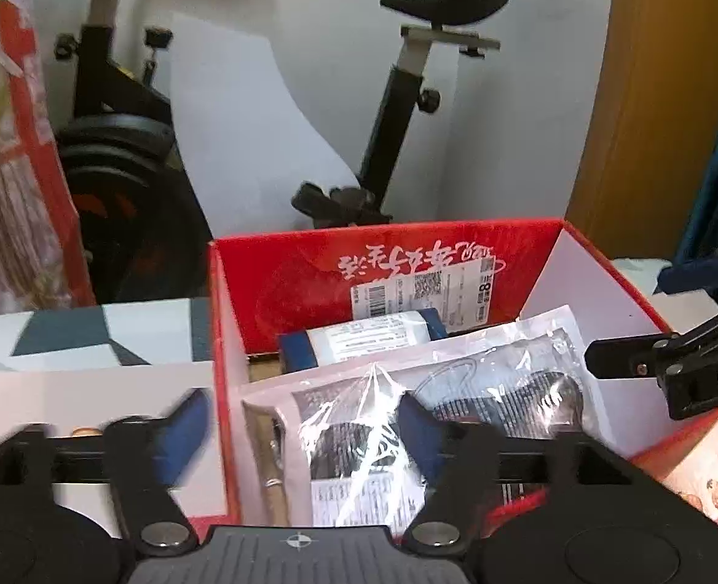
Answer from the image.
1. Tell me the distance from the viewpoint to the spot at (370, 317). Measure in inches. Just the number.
15.0
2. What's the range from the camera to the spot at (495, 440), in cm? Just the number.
9.1
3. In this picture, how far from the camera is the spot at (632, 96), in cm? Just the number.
57.2
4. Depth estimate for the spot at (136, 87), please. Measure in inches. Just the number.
27.0
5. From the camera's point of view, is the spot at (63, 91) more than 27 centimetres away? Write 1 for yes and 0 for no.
1
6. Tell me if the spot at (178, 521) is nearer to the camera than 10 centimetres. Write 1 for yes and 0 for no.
1
